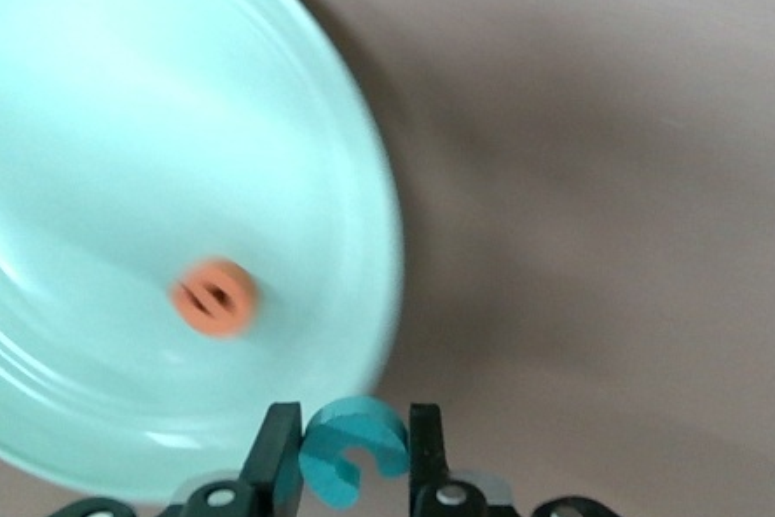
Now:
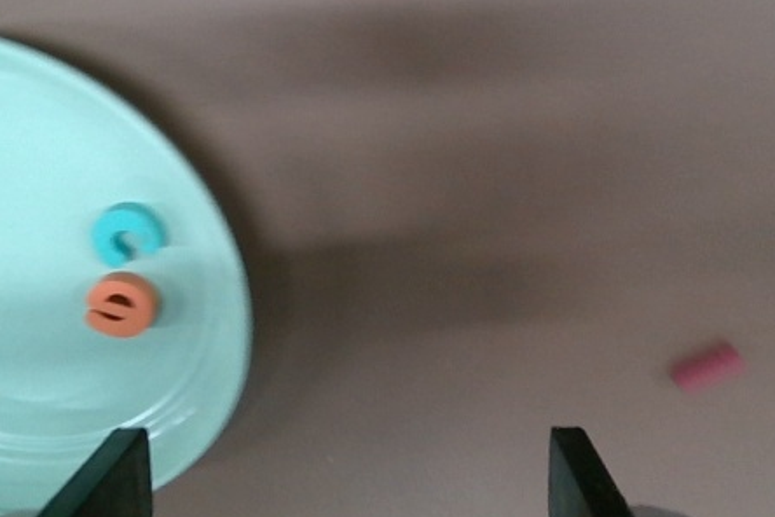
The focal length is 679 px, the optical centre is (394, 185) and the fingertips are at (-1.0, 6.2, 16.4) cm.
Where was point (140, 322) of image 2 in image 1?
[224, 326]
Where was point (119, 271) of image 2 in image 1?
[236, 264]
